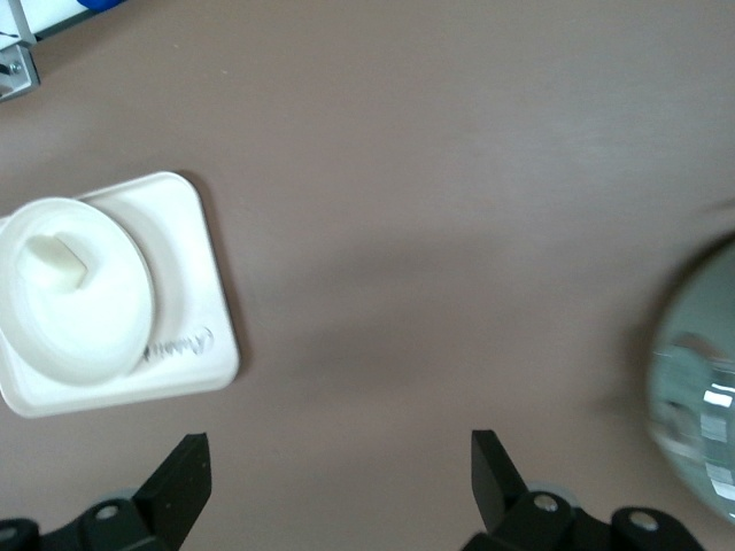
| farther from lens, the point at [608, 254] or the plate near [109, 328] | the plate near [109, 328] |
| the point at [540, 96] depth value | 35.5 cm |
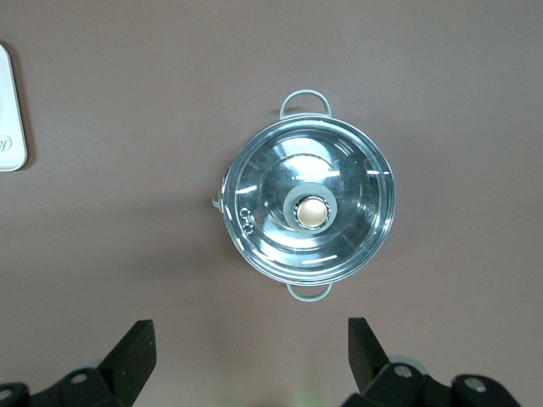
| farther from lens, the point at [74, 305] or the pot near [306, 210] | the point at [74, 305] |
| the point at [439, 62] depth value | 53.7 cm |
